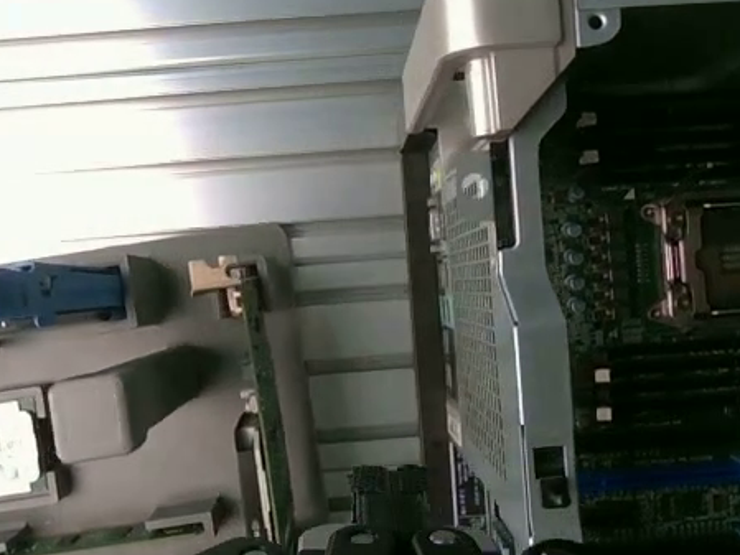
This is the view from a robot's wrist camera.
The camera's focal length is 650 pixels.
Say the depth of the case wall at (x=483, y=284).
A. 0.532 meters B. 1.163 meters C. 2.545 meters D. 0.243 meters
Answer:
D. 0.243 meters
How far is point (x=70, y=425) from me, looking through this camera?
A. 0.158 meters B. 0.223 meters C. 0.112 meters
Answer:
B. 0.223 meters
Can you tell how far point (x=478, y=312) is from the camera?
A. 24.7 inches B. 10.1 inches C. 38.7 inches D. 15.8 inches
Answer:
B. 10.1 inches
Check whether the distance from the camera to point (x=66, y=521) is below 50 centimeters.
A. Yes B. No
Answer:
A. Yes
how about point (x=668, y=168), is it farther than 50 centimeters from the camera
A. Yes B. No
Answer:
B. No
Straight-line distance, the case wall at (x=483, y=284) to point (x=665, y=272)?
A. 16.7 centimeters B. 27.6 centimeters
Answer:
A. 16.7 centimeters
